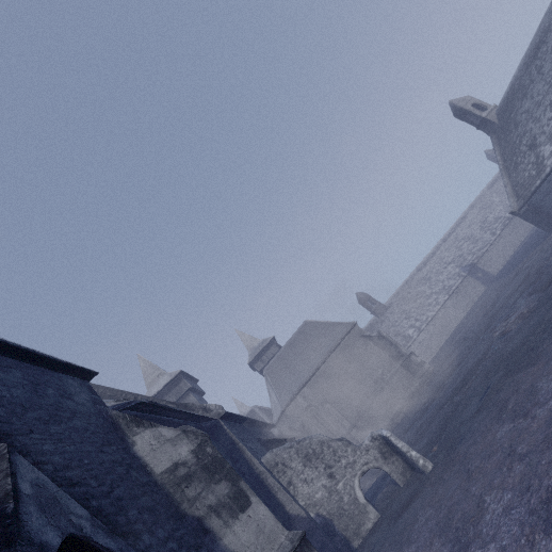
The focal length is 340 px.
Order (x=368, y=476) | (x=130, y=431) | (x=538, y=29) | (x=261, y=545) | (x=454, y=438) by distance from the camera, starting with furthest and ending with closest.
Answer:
(x=538, y=29)
(x=368, y=476)
(x=454, y=438)
(x=130, y=431)
(x=261, y=545)

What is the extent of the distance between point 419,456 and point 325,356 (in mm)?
19266

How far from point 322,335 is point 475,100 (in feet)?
81.9

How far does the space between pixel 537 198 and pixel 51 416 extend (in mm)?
30224

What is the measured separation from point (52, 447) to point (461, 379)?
56.0 ft

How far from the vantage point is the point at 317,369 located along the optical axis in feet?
98.3

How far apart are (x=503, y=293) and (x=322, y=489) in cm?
2055

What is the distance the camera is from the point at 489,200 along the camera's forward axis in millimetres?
51916

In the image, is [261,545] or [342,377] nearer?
[261,545]

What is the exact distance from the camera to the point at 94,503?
4.19m

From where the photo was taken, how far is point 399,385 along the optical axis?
27826 mm

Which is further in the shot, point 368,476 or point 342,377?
point 342,377

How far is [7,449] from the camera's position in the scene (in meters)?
3.47

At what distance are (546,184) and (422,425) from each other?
62.1 ft

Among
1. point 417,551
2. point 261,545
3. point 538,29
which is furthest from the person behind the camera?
point 538,29

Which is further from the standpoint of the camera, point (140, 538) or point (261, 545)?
point (261, 545)

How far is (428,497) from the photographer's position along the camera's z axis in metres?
9.15

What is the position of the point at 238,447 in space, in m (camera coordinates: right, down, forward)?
(-1.46, 6.88, 13.46)

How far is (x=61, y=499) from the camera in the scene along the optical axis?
344 centimetres

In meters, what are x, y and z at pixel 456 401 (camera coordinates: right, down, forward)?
(7.84, 5.45, 14.10)

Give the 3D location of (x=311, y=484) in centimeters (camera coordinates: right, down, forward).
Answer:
(143, 817, 1291)

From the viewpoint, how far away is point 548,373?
26.1 feet

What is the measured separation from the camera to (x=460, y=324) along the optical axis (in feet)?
122
